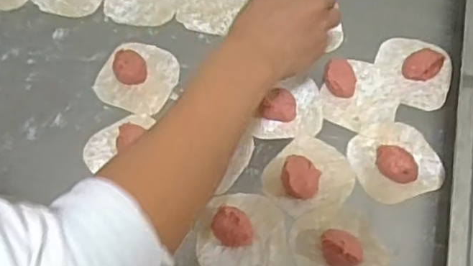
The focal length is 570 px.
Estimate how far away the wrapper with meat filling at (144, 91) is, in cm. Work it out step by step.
Edge pixels: (103, 65), (171, 94)
True span ≈ 7.5 cm
Apparent span = √((171 − 103)² + (94 − 65)²) = 74 px
Distance = focal length × true span / apparent span = 570 × 7.5 / 74 = 57.8 cm
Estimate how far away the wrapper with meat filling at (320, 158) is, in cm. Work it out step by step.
Edge pixels: (279, 152), (341, 204)
True span ≈ 7.4 cm
Apparent span = √((341 − 279)² + (204 − 152)²) = 81 px
Distance = focal length × true span / apparent span = 570 × 7.4 / 81 = 52.1 cm
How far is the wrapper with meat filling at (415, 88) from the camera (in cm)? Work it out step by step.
Edge pixels: (373, 62), (451, 62)
True span ≈ 7.8 cm
Apparent span = 451 − 373 = 78 px
Distance = focal length × true span / apparent span = 570 × 7.8 / 78 = 57.0 cm
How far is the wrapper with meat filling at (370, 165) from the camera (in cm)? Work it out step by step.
Edge pixels: (373, 124), (408, 199)
True span ≈ 7.7 cm
Apparent span = √((408 − 373)² + (199 − 124)²) = 83 px
Distance = focal length × true span / apparent span = 570 × 7.7 / 83 = 52.9 cm
